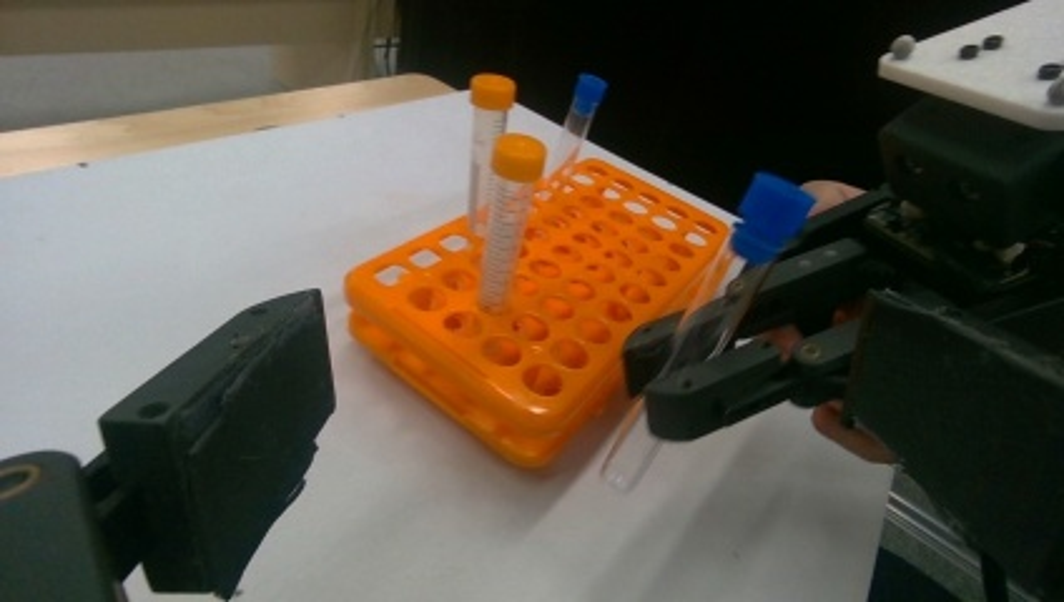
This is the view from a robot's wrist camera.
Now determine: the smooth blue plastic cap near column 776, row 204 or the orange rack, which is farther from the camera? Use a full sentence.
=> Of the smooth blue plastic cap near column 776, row 204 and the orange rack, the more distant from the viewpoint is the orange rack.
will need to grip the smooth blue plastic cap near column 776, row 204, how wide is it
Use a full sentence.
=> For the smooth blue plastic cap near column 776, row 204, the width is 1.4 cm.
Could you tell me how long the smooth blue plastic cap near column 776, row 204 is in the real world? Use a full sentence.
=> End to end, the smooth blue plastic cap near column 776, row 204 spans about 2.1 cm.
